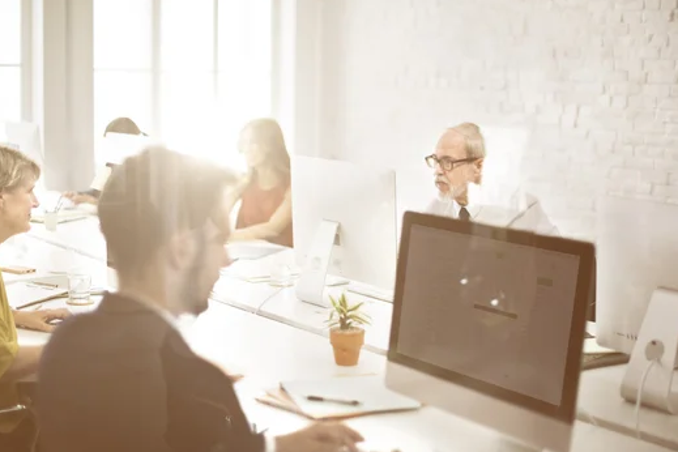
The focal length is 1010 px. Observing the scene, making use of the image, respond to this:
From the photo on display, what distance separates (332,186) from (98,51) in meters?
3.02

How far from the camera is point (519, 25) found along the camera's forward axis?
5.04 m

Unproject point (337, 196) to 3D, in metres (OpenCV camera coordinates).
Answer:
(0.00, -0.08, 2.89)

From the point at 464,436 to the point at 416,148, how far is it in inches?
154

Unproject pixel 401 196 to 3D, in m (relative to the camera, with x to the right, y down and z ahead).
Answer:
(0.36, -0.17, 5.79)

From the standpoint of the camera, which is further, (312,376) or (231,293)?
(231,293)

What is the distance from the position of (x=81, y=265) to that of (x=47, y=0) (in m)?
2.21

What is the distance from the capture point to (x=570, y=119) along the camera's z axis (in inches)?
190

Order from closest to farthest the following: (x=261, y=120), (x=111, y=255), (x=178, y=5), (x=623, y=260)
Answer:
(x=111, y=255), (x=623, y=260), (x=261, y=120), (x=178, y=5)

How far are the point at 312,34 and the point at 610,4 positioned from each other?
211 cm

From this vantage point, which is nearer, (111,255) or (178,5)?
(111,255)

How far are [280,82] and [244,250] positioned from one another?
259 cm

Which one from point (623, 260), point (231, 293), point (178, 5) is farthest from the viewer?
point (178, 5)

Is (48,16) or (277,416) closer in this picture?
(277,416)

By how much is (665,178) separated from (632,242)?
2.44 meters

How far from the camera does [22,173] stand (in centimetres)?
270

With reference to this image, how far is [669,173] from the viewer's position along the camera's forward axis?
14.5 ft

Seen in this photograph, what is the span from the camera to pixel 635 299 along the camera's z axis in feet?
7.13

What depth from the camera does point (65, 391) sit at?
64.1 inches

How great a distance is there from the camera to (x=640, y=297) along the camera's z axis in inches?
85.0

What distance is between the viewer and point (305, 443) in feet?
5.91

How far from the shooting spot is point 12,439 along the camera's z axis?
7.64 ft

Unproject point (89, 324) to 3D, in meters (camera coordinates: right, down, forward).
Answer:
(-0.39, 0.15, 1.58)
